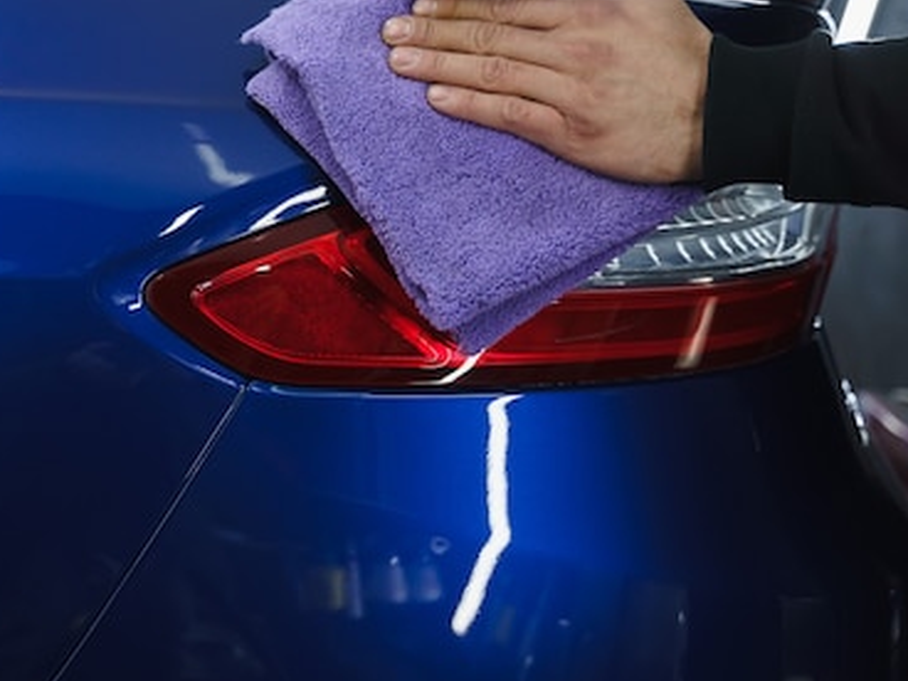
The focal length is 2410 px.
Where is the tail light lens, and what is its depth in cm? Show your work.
Location: (573, 339)
Endpoints: (164, 319), (825, 280)
Size in pixels = √((825 − 164)² + (319 − 280)²) = 662 px
Real size ≈ 35.5 cm
Depth = focal length × real size / size in pixels = 2410 × 35.5 / 662 = 129.2 cm
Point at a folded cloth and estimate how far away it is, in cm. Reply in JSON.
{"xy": [433, 161], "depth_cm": 128.0}
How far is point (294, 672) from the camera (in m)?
1.266
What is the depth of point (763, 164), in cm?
133.7
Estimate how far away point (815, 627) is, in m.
1.319
